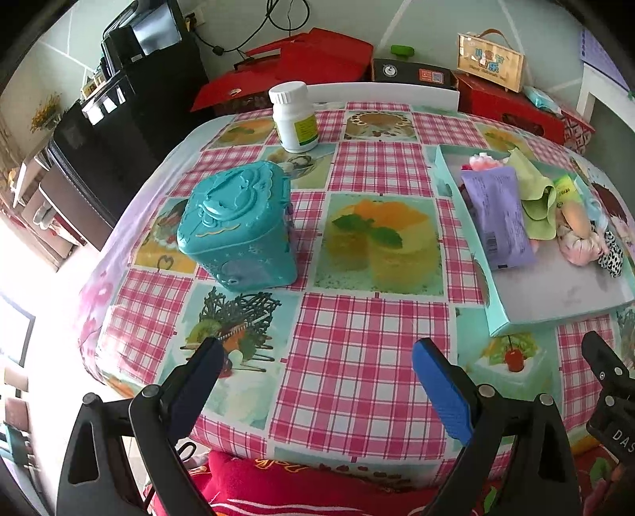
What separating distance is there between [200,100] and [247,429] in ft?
2.597

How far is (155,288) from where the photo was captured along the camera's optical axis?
0.237 m

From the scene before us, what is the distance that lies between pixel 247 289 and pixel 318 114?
36.4 centimetres

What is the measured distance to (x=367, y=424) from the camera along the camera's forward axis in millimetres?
140

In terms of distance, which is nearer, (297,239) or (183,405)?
(183,405)

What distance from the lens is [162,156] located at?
613 millimetres

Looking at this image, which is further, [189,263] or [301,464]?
[189,263]

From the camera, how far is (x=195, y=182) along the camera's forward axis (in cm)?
32.8

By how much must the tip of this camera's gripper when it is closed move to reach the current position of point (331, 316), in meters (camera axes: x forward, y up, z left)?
(0.062, -0.001, -0.012)

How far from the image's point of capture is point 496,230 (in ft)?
0.572

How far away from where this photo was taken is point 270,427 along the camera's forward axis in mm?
148

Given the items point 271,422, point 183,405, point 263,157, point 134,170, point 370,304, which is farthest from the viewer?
point 134,170

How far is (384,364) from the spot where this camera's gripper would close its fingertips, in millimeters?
67

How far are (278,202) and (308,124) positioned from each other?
21.0cm

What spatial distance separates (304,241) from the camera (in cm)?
23.8

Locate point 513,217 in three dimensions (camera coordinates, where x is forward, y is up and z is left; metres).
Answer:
(0.169, 0.052, -0.186)

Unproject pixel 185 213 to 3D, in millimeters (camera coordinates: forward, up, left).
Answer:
(161, 45, 99)

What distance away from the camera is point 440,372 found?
8.0 cm

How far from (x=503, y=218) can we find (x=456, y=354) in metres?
0.134

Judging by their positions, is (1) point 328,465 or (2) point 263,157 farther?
(2) point 263,157

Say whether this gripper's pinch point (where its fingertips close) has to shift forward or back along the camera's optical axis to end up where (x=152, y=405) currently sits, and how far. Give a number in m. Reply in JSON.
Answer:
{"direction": "back", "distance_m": 0.072}

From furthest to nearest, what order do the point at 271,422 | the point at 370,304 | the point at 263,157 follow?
the point at 263,157 > the point at 370,304 > the point at 271,422

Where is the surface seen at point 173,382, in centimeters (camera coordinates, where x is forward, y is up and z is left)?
(7.1, -4.0, 5.2)

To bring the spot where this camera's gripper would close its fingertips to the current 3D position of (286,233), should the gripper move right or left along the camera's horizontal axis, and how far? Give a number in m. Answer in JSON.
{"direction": "left", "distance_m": 0.021}

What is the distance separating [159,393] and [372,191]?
26.4 centimetres

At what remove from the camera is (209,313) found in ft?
0.698

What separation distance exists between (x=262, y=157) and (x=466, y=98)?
0.533m
